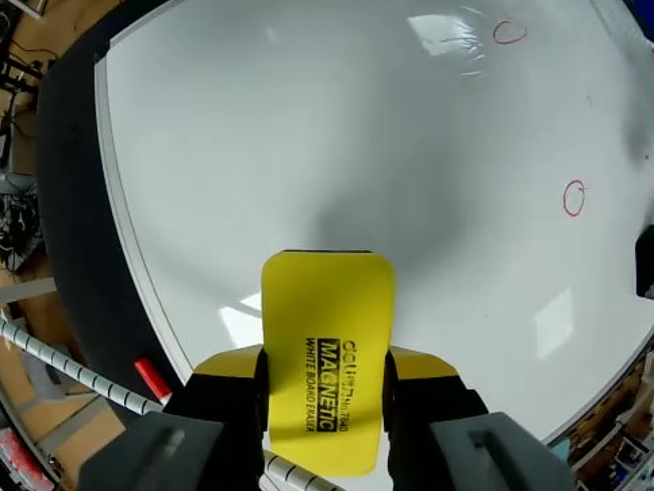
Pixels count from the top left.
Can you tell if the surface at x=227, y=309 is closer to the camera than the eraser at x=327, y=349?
no
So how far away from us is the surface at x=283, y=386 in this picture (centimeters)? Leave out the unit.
9.3
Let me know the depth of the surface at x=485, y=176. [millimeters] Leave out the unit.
175
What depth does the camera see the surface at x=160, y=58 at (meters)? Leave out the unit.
0.172
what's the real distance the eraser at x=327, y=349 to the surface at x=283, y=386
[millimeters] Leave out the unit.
22
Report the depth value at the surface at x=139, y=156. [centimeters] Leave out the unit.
17.8
